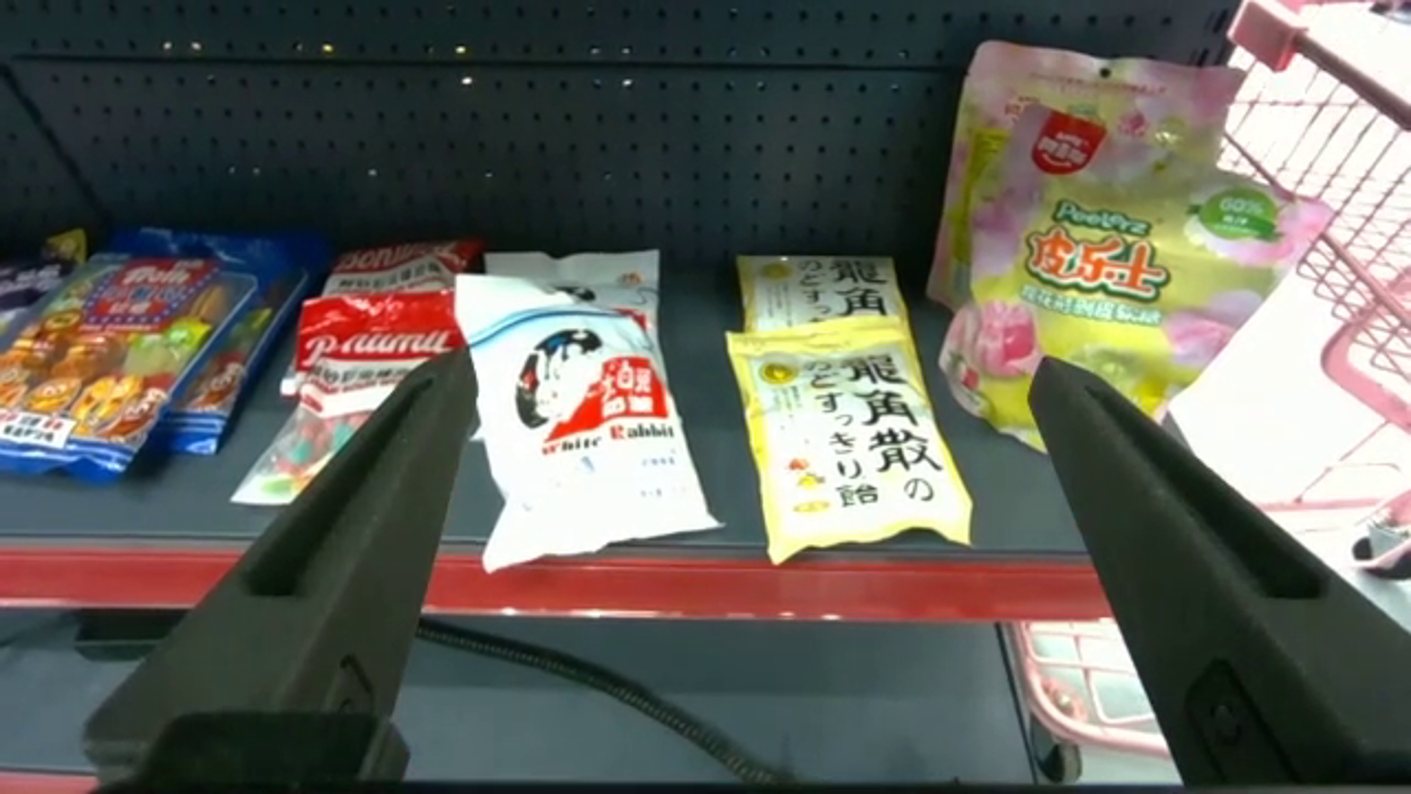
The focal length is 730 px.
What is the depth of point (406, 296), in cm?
50.0
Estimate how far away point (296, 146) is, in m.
0.530
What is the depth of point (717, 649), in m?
0.727
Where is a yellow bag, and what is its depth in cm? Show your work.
Location: (860, 481)
Edge pixels: (754, 457), (934, 421)
Apparent span = sqrt((934 - 754)^2 + (457 - 421)^2) = 184 px
Physical span: about 11.4 cm
Distance = focal length * physical span / apparent span = 730 * 11.4 / 184 = 45.2 cm
